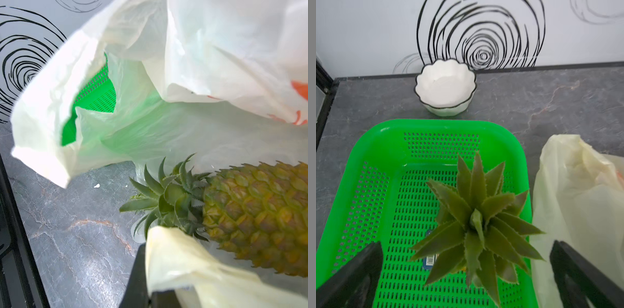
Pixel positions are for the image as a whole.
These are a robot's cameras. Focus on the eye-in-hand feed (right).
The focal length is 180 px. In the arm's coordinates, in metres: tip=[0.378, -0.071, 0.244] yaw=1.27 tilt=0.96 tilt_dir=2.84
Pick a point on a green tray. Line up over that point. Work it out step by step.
Green tray: pixel (381, 140)
Spot straight below the gripper: (465, 250)
Error right in the picture ≈ -0.139 m
Error up in the picture ≈ 0.151 m
Picture right, in the arm's axes = (cos(yaw), sin(yaw)) = (cos(1.27), sin(1.27)) = (0.296, 0.955)
Picture up, in the arm's axes = (-sin(yaw), cos(yaw)) = (-0.955, 0.296)
Move = error right × picture right + error up × picture up = -0.139 × (0.296, 0.955) + 0.151 × (-0.955, 0.296) = (-0.185, -0.088) m
New position = tip + move = (0.378, -0.071) + (-0.185, -0.088) = (0.193, -0.159) m
Length of the move = √((-0.185)² + (-0.088)²) = 0.205 m
Lined up already (within 0.02 m)? 0.205 ≥ 0.02, so no
